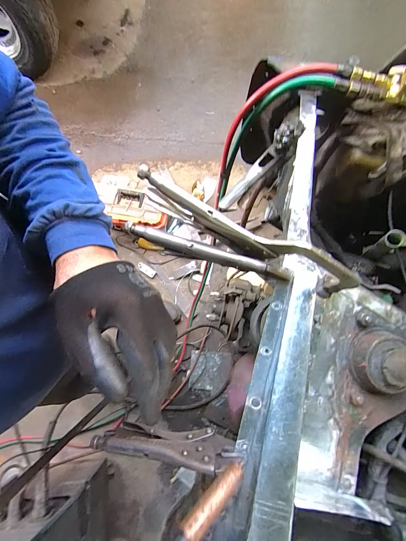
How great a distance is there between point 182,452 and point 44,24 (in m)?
2.119

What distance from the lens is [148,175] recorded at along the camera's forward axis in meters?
0.275

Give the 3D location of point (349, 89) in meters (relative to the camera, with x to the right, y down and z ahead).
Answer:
(0.226, -0.280, 0.387)

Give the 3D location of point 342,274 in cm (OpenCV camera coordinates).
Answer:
(14.3, 0.4, 25.6)

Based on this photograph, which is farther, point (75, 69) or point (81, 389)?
point (75, 69)

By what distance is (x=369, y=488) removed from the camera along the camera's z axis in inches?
13.07

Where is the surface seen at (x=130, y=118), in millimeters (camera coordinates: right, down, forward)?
(-478, -995, 1642)

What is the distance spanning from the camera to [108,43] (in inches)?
69.00

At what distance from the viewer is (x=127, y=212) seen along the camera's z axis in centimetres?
130.1

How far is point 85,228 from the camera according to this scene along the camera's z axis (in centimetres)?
25.1

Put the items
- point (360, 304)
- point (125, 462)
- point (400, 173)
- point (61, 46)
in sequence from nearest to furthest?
point (360, 304) → point (400, 173) → point (125, 462) → point (61, 46)

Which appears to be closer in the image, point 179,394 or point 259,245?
point 259,245

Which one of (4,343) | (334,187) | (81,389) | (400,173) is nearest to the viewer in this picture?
(4,343)

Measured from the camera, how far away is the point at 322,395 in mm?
309

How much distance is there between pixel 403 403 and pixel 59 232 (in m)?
0.438

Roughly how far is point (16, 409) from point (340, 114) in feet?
2.271

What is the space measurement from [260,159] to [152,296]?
0.967 ft

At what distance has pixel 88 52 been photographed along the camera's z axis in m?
1.746

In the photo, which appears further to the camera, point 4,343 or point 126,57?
point 126,57

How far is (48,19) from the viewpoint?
1.412 metres

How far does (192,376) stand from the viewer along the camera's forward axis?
4.186 ft

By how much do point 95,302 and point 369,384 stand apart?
13.39 inches

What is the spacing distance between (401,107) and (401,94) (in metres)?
0.021
